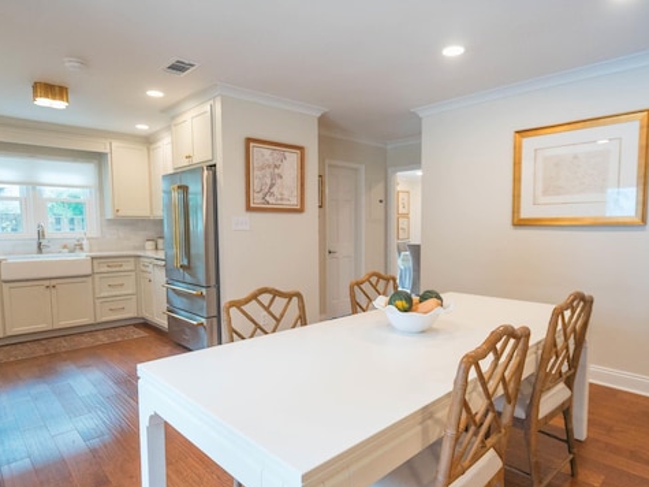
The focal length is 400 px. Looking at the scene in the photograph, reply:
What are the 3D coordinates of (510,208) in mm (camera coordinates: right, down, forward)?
(1559, -287, 3265)

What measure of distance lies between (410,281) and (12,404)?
5.87 metres

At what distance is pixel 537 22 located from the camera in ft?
7.21

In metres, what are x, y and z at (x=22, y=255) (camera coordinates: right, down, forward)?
(-3.37, 0.14, 4.61)

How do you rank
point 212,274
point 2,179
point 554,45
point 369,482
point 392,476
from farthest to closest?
point 2,179 > point 212,274 > point 554,45 > point 392,476 > point 369,482

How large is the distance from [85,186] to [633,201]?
5.60 meters

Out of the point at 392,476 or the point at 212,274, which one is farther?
the point at 212,274

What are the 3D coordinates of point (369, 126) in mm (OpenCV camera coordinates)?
(526, -1329, 4586)

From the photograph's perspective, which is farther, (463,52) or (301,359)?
(463,52)

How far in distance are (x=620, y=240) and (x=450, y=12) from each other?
6.38ft

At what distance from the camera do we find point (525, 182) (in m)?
3.16

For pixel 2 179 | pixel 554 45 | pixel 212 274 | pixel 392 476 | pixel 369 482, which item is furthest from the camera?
pixel 2 179

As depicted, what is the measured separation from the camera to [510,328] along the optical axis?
1.07 metres

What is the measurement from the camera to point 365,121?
4338 mm

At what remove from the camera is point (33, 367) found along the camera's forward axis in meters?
3.48

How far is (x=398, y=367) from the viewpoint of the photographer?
1.24m

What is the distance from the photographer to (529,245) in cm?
316

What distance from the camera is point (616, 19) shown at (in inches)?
84.8

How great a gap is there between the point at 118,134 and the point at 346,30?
3718mm

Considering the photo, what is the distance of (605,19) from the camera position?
2.16 m

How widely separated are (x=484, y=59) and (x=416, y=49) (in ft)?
1.70

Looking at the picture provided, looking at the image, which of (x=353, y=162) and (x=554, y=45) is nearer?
(x=554, y=45)

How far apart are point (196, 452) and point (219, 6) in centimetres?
234
